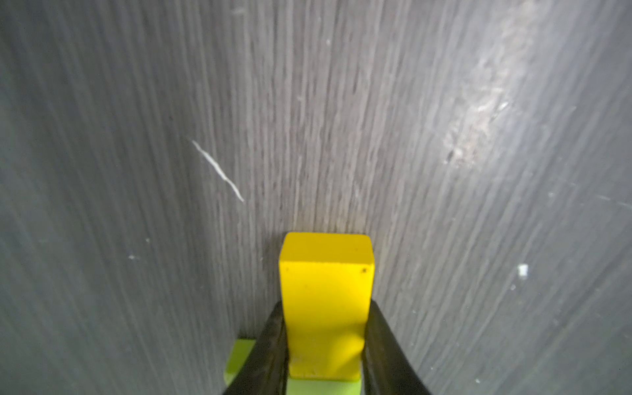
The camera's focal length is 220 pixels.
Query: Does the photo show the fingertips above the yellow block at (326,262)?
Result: No.
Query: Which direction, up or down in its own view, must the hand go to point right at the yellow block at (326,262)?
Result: Up.
